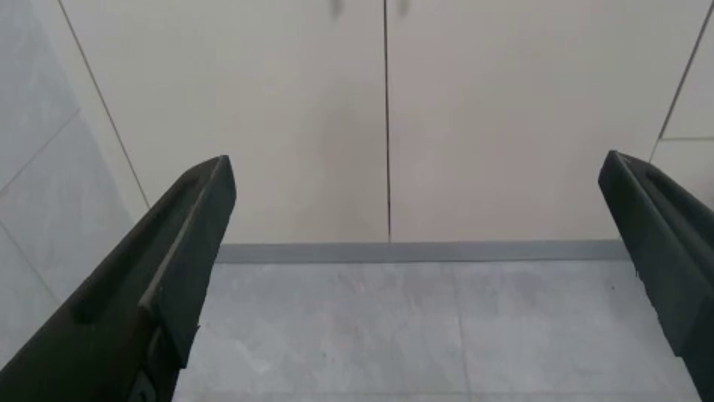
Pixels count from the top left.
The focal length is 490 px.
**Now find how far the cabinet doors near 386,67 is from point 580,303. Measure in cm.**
58.7 centimeters

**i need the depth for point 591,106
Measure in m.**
0.698 meters

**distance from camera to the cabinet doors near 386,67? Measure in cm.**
67.5 centimeters

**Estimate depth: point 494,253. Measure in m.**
0.991 meters

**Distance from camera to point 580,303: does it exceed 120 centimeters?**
No

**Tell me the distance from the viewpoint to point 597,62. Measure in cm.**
65.3 centimeters

